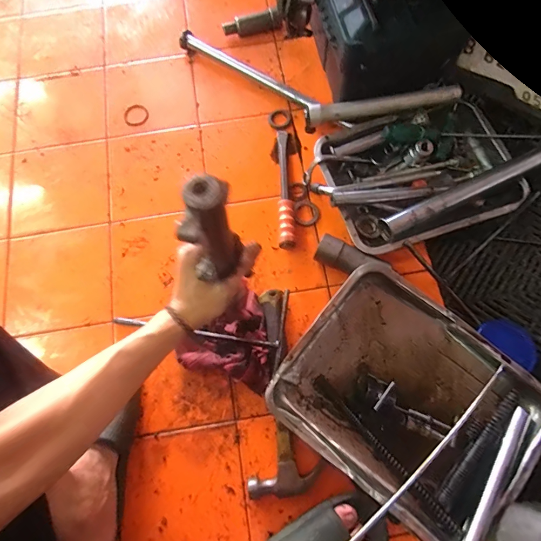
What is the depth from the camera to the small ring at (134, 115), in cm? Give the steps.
Opposite edges: (123, 115), (149, 115)
True size across the line of sight ≈ 5.7 cm
Apparent size = 149 - 123 = 26 px
Focal length ≈ 360 px
Depth = focal length * true size / apparent size = 360 * 5.7 / 26 = 78.9 cm
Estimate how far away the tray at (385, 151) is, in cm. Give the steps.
Opposite edges: (331, 200), (505, 144)
True size across the line of sight ≈ 35.2 cm
Apparent size = sqrt((505 - 331)^2 + (200 - 144)^2) = 183 px
Depth = focal length * true size / apparent size = 360 * 35.2 / 183 = 69.2 cm
